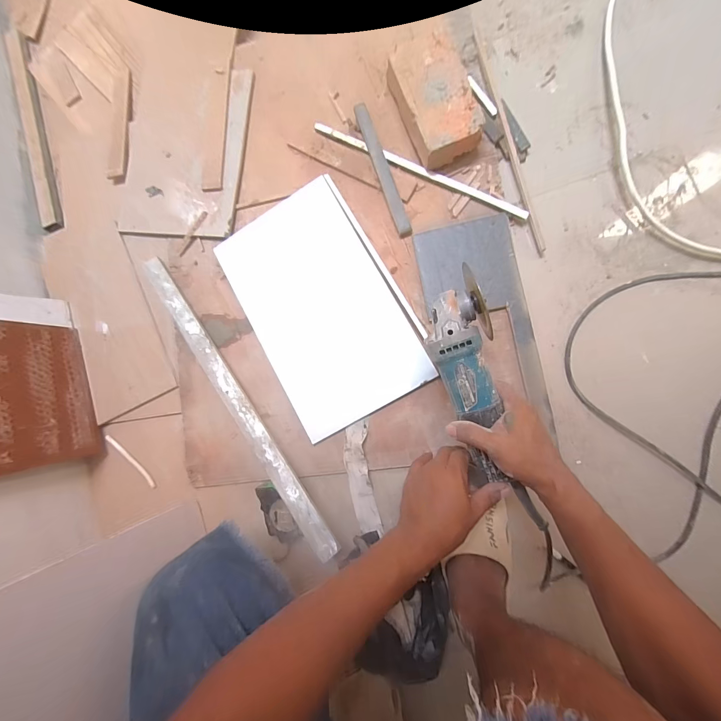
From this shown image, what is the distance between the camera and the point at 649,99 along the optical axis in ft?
1.683

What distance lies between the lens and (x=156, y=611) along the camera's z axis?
13.34 inches

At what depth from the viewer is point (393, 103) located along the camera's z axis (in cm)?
57.3

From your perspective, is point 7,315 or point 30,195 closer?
point 7,315

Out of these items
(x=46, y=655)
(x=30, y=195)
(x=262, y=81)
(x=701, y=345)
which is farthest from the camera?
(x=30, y=195)

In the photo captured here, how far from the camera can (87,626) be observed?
0.424m

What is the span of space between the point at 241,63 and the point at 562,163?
0.594 metres

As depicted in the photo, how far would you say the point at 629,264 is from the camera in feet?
1.692

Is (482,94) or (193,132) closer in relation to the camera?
(482,94)

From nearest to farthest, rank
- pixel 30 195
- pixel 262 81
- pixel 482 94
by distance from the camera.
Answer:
pixel 482 94 → pixel 262 81 → pixel 30 195

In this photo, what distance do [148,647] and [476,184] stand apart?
0.723 metres

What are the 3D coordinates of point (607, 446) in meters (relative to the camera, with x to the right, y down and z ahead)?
(0.371, 0.130, 0.509)

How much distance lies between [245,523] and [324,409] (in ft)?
0.895

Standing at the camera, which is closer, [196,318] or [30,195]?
[196,318]

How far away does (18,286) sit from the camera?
670 mm

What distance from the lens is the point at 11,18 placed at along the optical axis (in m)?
0.771

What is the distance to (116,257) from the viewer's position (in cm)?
65.3

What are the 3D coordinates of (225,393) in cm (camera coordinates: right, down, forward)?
(-22.5, 5.5, 56.6)

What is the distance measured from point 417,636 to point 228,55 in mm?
1034

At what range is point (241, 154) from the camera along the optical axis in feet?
2.015

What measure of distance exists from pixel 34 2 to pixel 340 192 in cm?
89.3

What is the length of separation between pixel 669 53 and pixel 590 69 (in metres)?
0.104

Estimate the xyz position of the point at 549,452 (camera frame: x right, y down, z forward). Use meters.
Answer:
(0.203, 0.098, 0.362)
